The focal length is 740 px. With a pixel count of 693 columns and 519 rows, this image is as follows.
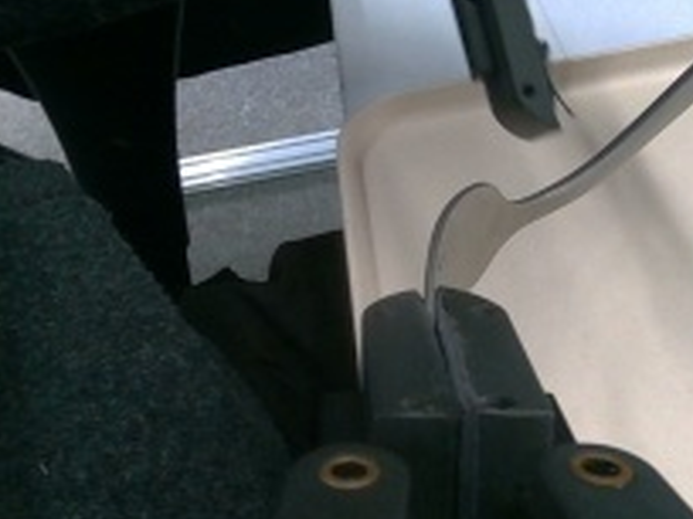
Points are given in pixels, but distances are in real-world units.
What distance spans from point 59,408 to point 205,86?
1458 millimetres

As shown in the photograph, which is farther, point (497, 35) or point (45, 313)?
point (45, 313)

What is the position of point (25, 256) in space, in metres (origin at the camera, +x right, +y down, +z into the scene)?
(-0.121, -0.001, 0.281)

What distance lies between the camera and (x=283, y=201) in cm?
146.4

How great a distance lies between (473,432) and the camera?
8.0cm

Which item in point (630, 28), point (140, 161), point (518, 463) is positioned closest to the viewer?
point (518, 463)

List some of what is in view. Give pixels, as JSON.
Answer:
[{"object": "metal spoon", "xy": [545, 188]}]

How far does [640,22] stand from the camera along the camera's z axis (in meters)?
0.358

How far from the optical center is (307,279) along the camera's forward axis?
374 millimetres

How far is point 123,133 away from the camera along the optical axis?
0.444 metres

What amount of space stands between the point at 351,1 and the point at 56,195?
0.201 metres

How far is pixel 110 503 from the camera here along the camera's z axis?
0.763ft

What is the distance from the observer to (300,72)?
1580 millimetres

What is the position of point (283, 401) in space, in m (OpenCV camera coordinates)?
(-0.026, 0.060, 0.307)

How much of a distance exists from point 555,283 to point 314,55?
4.618ft

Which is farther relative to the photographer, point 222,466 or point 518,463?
point 222,466

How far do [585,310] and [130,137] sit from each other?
302 millimetres

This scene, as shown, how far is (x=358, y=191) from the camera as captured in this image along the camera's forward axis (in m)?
0.304
